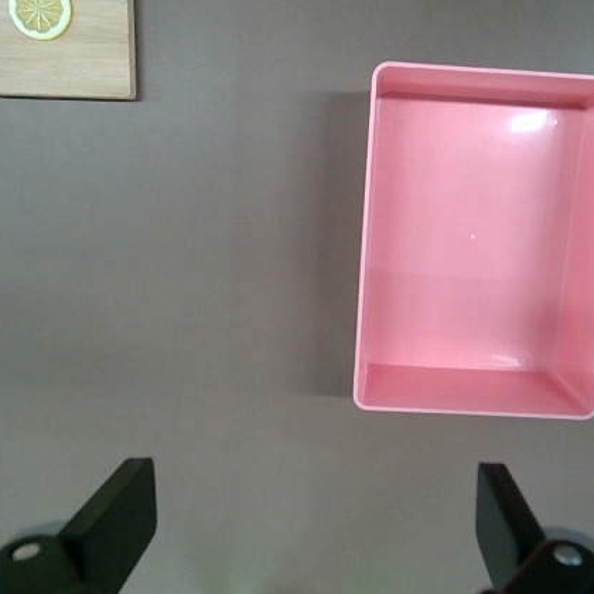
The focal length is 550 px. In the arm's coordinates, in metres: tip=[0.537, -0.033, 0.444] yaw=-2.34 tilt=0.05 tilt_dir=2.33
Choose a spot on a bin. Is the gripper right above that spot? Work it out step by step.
Bin: at (474, 392)
Going straight down, the gripper lands at: (343, 262)
Gap right in the image ≈ 0.134 m
Gap up in the image ≈ -0.129 m
Image right, in the arm's axes = (cos(yaw), sin(yaw)) = (cos(-2.34), sin(-2.34)) = (-0.696, -0.718)
Image up, in the arm's axes = (-sin(yaw), cos(yaw)) = (0.718, -0.696)
Move = gap right · image right + gap up · image up = 0.134 · (-0.696, -0.718) + (-0.129) · (0.718, -0.696) = (-0.186, -0.006) m
New position = tip + move = (0.537, -0.033) + (-0.186, -0.006) = (0.351, -0.039) m
Length of the move = √((-0.186)² + (-0.006)²) = 0.186 m
Lined up (within 0.02 m)? 0.186 ≥ 0.02, so no
